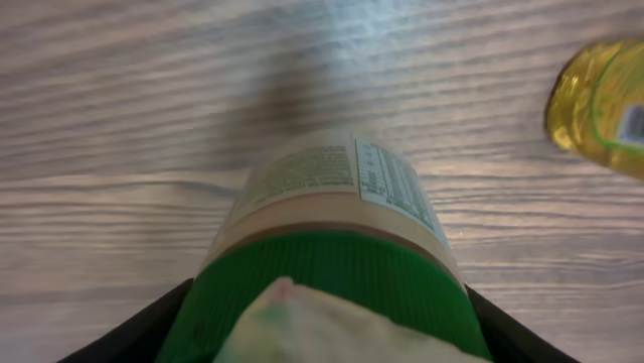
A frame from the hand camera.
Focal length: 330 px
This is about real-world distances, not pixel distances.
how far pixel <487, 307> from pixel <61, 110>
Tell me briefly.

~8.3 inches

Please report the distance between the lens and pixel <133, 288>. Tell me briefly.

Somewhere near 8.1 inches.

What's the range from the camera to pixel <432, 24>? Tell me briefly.

Estimated at 6.5 inches.

